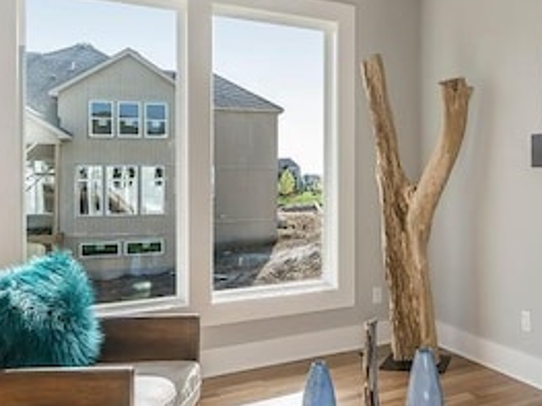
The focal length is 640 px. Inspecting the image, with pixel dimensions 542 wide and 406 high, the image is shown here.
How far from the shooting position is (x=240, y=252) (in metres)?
4.08

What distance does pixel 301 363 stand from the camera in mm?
4049

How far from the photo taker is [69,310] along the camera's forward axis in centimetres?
241

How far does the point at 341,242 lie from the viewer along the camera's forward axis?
4.22 meters

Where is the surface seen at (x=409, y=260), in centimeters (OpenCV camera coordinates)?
(84, 35, 382)

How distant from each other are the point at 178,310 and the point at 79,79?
1.38 metres

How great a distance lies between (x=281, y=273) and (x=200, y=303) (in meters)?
0.58

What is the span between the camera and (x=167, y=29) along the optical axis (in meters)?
3.84

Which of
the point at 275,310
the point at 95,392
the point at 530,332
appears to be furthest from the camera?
the point at 275,310

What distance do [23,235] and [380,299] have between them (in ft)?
7.07

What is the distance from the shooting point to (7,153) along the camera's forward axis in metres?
3.47

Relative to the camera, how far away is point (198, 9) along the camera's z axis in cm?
380

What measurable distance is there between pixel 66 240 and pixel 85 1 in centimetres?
129

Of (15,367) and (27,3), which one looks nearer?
(15,367)

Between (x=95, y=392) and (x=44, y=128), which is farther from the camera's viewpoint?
(x=44, y=128)

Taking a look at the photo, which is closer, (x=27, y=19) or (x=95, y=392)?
(x=95, y=392)

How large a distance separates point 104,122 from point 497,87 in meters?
2.23

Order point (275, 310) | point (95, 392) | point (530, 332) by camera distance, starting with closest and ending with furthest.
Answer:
1. point (95, 392)
2. point (530, 332)
3. point (275, 310)

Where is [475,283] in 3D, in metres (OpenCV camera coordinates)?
(1.28, 0.51, 3.90)

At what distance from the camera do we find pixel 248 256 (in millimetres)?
4105

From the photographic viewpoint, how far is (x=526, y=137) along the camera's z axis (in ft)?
11.2

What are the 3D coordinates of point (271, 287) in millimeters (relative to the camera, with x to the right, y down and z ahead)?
(26, 530, 4183)

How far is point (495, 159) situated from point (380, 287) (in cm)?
122
